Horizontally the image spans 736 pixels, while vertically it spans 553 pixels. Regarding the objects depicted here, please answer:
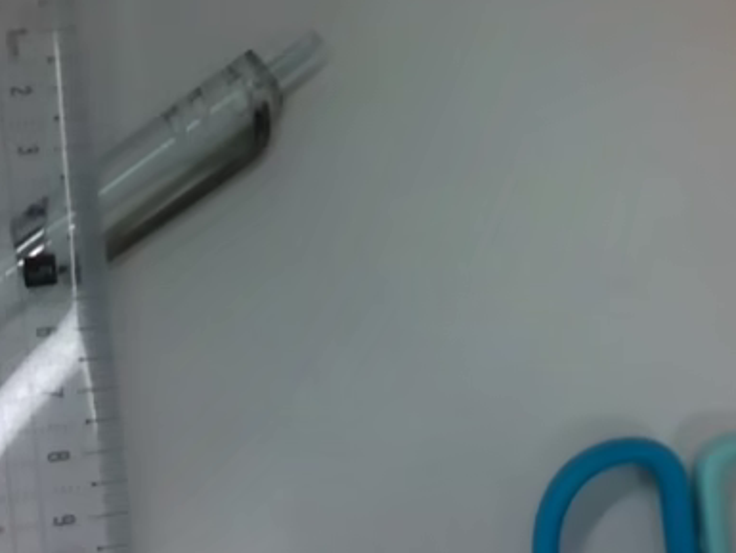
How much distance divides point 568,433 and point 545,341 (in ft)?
0.052

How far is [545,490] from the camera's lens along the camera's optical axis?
0.192 m

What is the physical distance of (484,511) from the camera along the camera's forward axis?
0.191m

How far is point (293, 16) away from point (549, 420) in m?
0.085

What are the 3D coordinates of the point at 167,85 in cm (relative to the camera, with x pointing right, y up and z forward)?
(-3.5, 3.4, 20.6)

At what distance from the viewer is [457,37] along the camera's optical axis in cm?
20.7

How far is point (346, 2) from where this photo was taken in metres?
0.208

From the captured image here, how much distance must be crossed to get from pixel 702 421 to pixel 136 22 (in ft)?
0.397

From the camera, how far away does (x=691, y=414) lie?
19.3 centimetres

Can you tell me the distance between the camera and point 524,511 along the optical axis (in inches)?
7.53

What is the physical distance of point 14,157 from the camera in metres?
0.200

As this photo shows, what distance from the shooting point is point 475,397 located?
195 millimetres

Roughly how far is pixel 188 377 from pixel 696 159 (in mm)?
96

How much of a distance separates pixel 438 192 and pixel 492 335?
2.7cm

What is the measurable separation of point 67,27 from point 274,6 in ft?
0.118

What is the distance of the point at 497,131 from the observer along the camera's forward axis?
0.667 ft

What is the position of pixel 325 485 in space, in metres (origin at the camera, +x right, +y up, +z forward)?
(-0.007, -0.034, 0.193)

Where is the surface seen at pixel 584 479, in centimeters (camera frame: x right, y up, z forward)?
(3.5, -3.3, 18.7)
